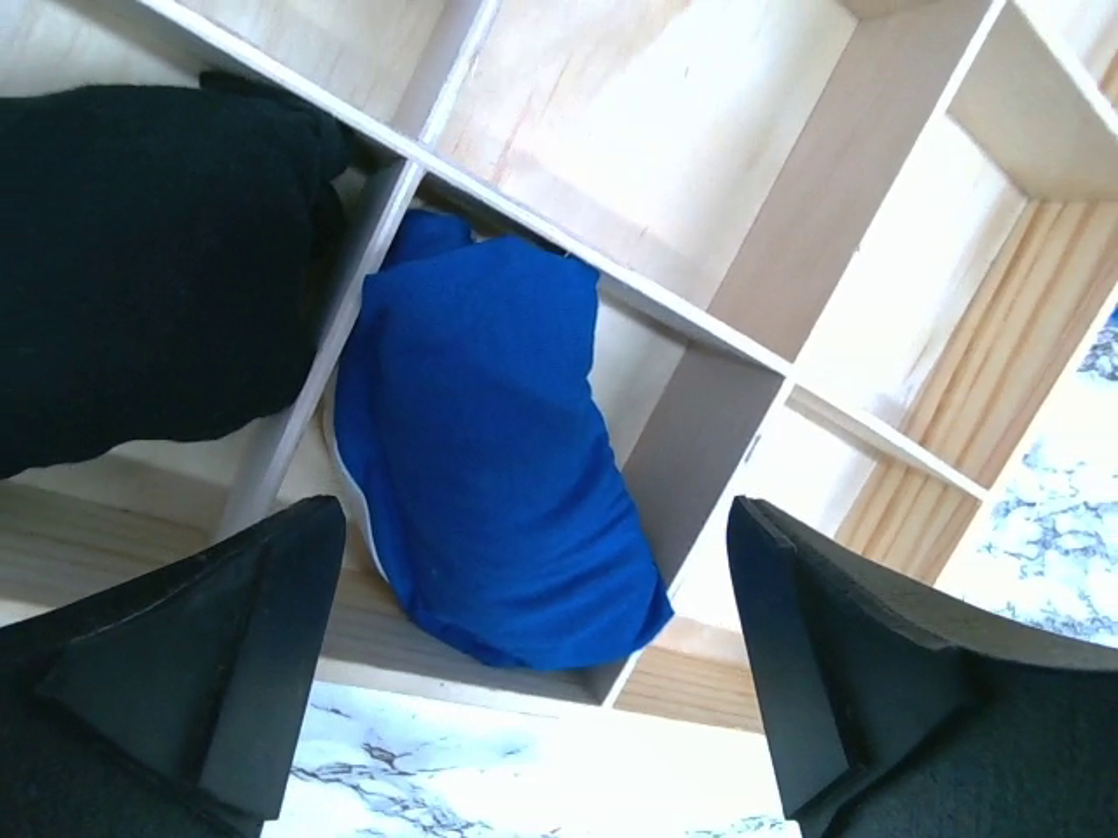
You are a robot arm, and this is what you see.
Is the 1 inch opening of the gripper too small for the blue cloth near (472,435)? Reply YES or NO.
YES.
The organizer near (841,210): which way does the blue cloth near (472,435) have to move to get there, right or left?
Right.
For moving the blue cloth near (472,435) to the organizer near (841,210), state the direction in the image: up or down.
Up.
